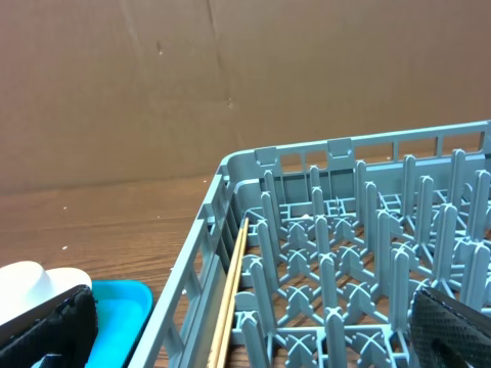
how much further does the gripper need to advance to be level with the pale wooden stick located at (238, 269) 200 mm
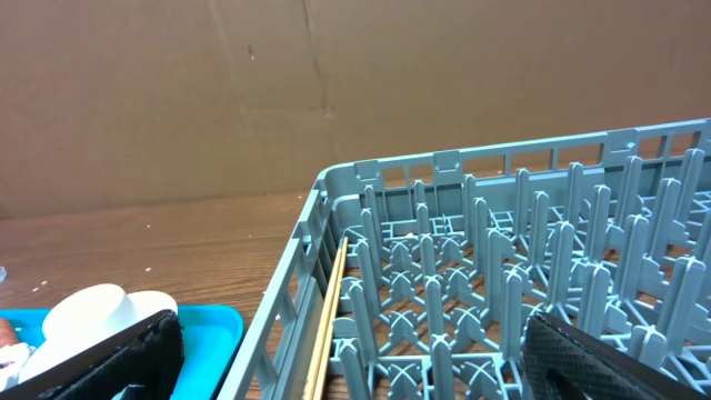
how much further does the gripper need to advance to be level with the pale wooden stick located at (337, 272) 231 mm
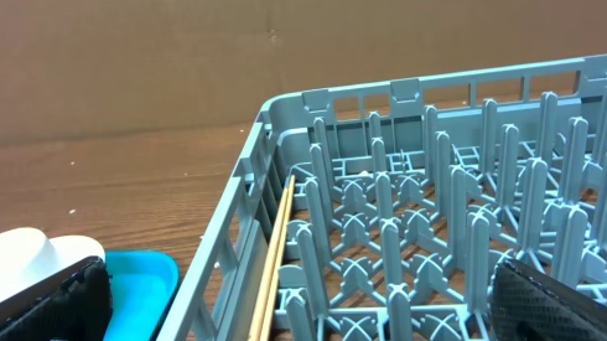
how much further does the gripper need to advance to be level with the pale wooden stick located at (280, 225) 214 mm
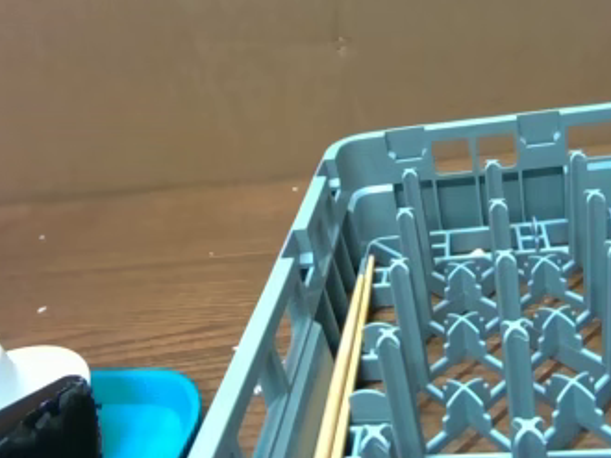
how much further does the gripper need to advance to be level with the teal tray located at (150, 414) 204 mm
